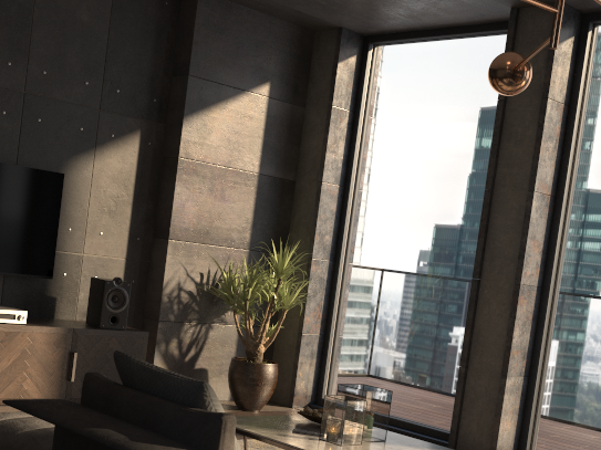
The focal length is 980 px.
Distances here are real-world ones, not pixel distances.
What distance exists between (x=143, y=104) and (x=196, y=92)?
15.7 inches

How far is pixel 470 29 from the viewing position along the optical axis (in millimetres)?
7220

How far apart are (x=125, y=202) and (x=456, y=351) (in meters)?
2.61

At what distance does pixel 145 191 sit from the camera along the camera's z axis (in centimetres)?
722

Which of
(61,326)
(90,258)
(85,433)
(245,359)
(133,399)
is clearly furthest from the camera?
(245,359)

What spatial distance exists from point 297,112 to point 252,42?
69 cm

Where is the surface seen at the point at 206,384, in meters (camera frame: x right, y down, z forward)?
(-0.29, 0.49, 2.97)

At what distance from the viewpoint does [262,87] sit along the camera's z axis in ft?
25.2

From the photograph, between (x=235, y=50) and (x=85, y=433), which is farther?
(x=235, y=50)

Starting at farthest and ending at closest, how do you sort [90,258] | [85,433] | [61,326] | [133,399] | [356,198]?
[356,198] > [90,258] > [61,326] > [133,399] > [85,433]

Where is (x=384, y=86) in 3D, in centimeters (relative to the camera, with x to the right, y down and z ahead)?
(65, -107, 780)

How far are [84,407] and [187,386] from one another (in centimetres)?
48

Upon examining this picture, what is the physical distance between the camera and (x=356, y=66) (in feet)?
26.0

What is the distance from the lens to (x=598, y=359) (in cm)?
622

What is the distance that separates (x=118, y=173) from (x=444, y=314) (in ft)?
8.40

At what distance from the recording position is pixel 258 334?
7.33 metres

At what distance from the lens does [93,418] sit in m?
3.10

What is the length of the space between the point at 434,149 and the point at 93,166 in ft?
8.18

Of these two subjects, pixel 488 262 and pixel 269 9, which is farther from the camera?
pixel 269 9

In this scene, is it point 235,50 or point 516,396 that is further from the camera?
point 235,50

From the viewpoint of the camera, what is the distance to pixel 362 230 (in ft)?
25.5

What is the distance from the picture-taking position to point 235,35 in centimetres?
747

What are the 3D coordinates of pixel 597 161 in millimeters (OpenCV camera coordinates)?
(1902, -397, 6415)
